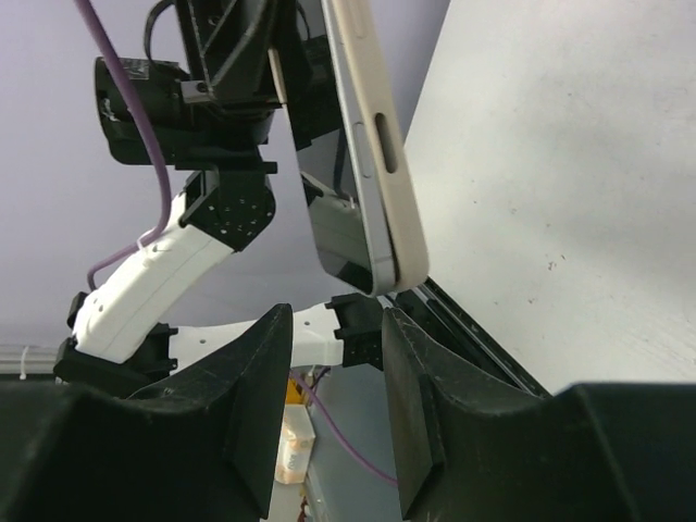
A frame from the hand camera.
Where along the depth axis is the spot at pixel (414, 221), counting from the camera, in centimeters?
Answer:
~14.8 centimeters
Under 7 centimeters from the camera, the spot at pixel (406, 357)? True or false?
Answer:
false
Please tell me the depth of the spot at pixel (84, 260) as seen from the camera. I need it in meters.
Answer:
~0.673 meters
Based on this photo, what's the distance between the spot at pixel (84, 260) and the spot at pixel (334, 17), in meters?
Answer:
~0.683 meters
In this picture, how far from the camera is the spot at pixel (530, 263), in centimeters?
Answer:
~45.5 centimeters
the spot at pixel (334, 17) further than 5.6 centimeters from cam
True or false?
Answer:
true
